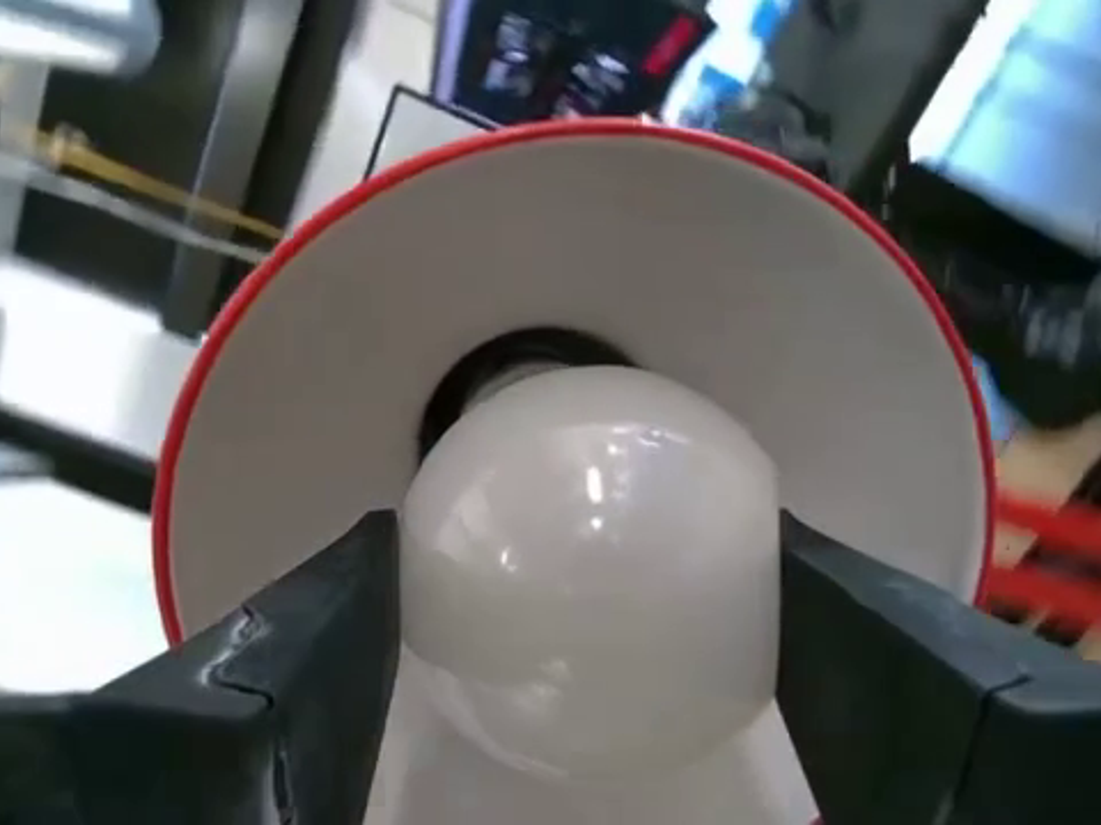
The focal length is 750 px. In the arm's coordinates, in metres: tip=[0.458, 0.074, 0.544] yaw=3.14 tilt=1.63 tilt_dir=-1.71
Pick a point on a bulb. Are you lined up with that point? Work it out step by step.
Bulb: pixel (590, 519)
Spot straight below the gripper: (582, 540)
Error right in the picture ~ 0.007 m
Error up in the picture ~ -0.013 m, after correcting for the viewing angle (in raw pixels, the point is above the landing spot)
Picture right, in the arm's axes = (cos(yaw), sin(yaw)) = (cos(3.14), sin(3.14)) = (-1.000, 0.002)
Picture up, in the arm's axes = (-sin(yaw), cos(yaw)) = (-0.002, -1.000)
Move = error right * picture right + error up * picture up = 0.007 * (-1.000, 0.002) + (-0.013) * (-0.002, -1.000) = (-0.007, 0.013) m
Target = tip + move = (0.458, 0.074) + (-0.007, 0.013) = (0.451, 0.087) m
Length of the move = sqrt((-0.007)**2 + 0.013**2) = 0.015 m
Lined up (within 0.02 m)? 0.015 < 0.02, so yes
